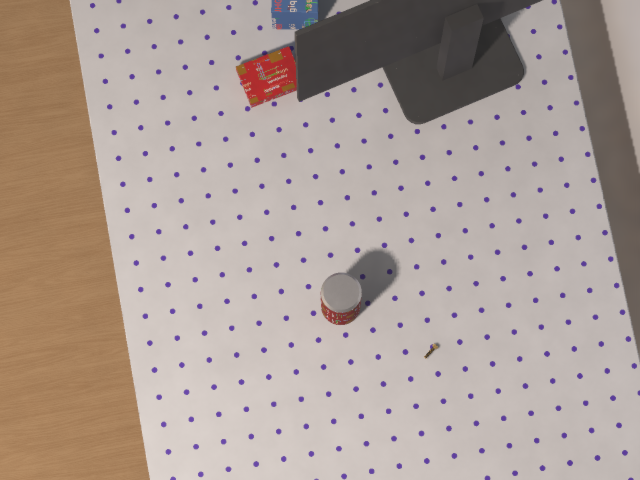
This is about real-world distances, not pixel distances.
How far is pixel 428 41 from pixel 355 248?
37.2 centimetres

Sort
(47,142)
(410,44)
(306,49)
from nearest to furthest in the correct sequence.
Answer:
1. (306,49)
2. (410,44)
3. (47,142)

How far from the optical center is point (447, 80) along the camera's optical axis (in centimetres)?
358.2

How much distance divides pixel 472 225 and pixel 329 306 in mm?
314

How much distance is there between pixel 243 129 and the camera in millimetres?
3573

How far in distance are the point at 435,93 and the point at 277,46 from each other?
0.28m

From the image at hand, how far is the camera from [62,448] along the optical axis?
4.07 meters

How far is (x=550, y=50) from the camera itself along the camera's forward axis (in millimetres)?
3603

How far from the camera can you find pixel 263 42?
3.61 meters

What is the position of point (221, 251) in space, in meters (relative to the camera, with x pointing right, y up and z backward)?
(-0.165, -0.019, -3.528)

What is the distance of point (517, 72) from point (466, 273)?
0.36m

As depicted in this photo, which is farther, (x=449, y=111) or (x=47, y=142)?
(x=47, y=142)

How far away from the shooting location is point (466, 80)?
11.750 ft

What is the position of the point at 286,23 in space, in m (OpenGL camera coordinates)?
(-0.057, 0.368, -3.580)

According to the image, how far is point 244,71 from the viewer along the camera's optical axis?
357.0 centimetres

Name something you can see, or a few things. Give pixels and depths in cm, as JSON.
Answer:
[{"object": "monitor", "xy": [414, 52], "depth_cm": 344.5}, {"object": "box", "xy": [268, 76], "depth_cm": 356.8}]

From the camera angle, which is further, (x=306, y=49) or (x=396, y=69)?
(x=396, y=69)

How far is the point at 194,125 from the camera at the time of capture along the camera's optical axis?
3.58m
